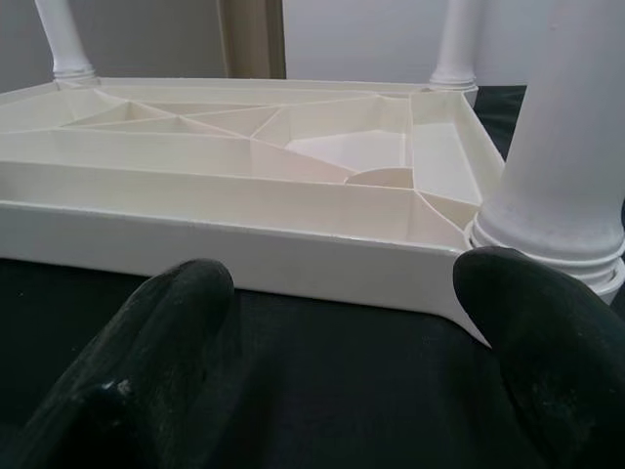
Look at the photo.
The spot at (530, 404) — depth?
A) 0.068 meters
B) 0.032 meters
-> A
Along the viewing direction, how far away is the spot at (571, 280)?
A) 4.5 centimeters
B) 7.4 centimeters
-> B
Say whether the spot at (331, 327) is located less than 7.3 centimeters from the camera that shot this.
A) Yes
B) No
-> B
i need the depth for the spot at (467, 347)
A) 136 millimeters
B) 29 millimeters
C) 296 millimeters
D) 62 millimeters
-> A
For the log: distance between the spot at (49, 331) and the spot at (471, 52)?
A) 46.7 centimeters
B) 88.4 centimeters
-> A
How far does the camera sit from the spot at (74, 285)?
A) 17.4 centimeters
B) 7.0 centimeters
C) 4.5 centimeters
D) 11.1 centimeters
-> A
